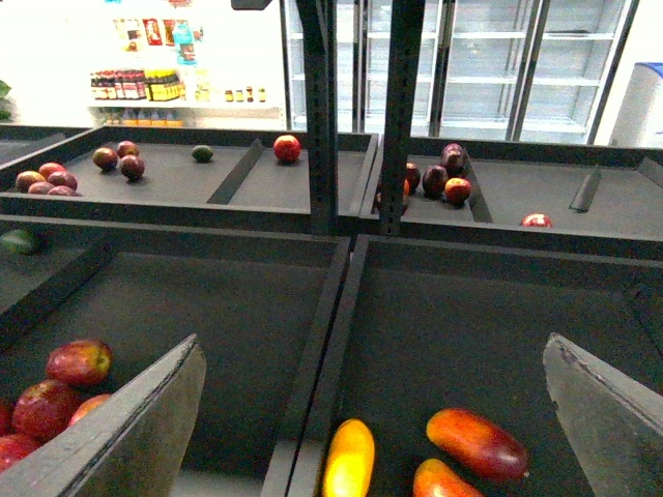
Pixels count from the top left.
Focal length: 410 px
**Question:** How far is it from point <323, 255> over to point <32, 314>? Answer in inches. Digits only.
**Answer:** 22.8

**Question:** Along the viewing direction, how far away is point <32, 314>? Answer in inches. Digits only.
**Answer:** 30.8

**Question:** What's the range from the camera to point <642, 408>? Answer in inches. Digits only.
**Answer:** 2.9

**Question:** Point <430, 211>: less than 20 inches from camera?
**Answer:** no

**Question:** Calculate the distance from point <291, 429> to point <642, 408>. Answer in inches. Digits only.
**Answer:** 18.9

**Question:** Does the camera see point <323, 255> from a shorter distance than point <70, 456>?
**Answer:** no

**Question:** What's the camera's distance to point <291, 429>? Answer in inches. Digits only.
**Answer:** 19.8

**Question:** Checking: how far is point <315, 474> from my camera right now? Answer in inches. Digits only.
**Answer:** 17.8

